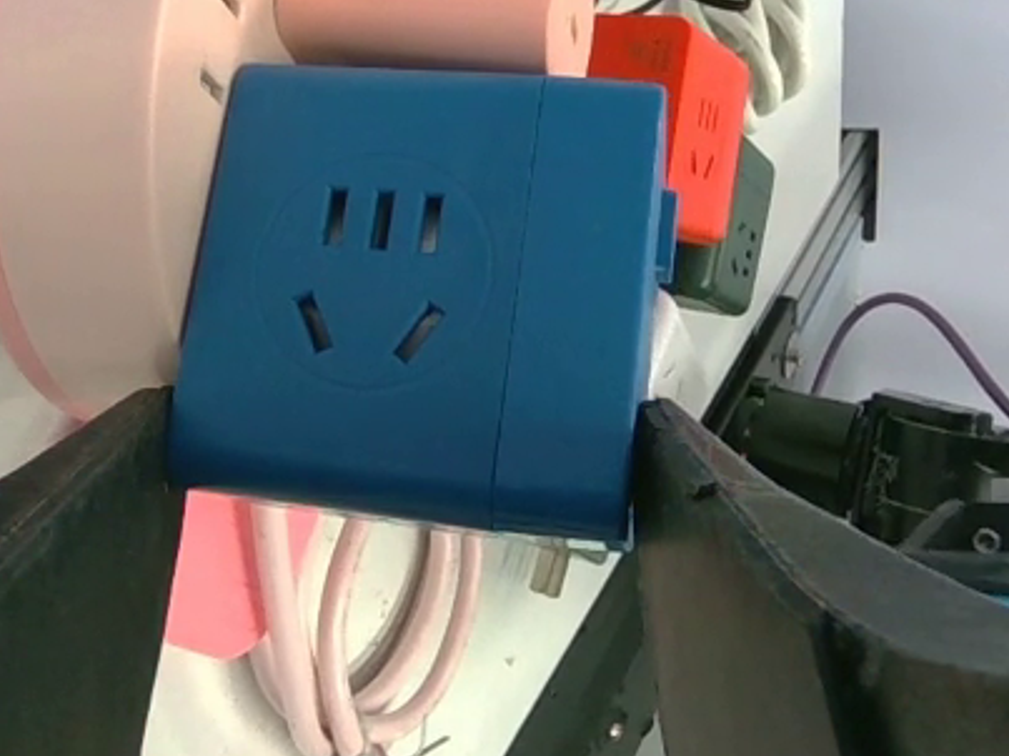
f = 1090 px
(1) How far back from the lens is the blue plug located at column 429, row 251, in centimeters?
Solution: approx. 13.5 cm
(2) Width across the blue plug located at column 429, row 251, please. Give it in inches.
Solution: approx. 2.2 in
